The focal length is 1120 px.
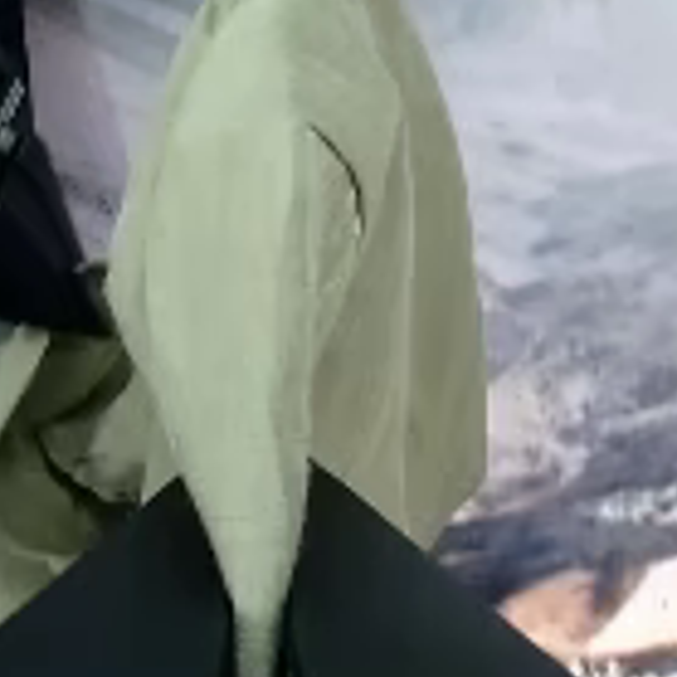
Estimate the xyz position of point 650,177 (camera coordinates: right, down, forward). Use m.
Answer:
(0.160, -0.083, 0.591)

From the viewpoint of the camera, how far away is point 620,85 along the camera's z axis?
0.64 m

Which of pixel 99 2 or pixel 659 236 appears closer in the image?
pixel 659 236

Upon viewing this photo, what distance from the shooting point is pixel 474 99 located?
2.183 ft

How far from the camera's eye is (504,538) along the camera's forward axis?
20.40 inches

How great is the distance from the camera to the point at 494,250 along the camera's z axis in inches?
23.23

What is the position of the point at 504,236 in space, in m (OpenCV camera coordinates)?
(0.086, -0.054, 0.594)

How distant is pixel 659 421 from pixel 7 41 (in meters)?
0.61

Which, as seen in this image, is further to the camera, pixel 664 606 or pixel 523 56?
pixel 523 56

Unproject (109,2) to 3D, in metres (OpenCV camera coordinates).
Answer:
(-0.180, -0.265, 0.866)

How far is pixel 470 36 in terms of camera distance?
705 mm

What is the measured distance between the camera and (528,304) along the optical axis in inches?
22.26

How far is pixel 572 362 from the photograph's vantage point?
54.2 centimetres

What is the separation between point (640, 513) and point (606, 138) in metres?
0.21

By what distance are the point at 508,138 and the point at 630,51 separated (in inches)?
3.57

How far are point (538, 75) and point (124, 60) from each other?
1.024 ft

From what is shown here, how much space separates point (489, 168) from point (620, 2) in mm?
150

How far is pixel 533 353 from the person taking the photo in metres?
0.55

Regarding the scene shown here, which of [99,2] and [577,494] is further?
[99,2]

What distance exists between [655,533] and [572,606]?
49 mm

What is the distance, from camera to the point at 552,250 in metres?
0.58
